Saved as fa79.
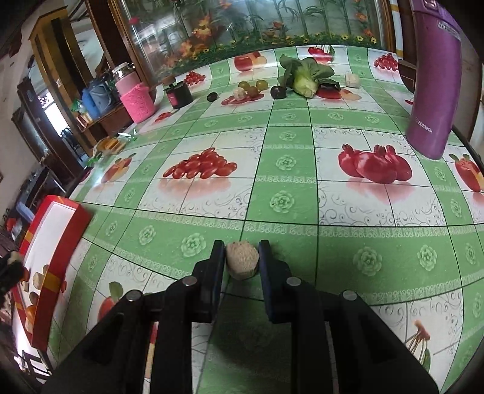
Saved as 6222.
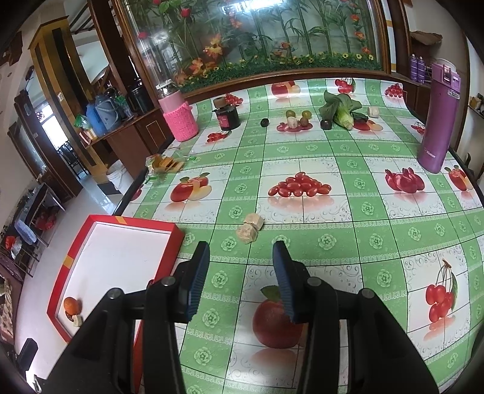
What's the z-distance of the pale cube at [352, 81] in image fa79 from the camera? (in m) Its depth is about 0.264 m.
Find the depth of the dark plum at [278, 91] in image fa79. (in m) Its depth is about 0.283 m.
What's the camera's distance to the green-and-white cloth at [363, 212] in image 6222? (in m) About 0.213 m.
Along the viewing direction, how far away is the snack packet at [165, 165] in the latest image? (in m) It's 0.399 m away.
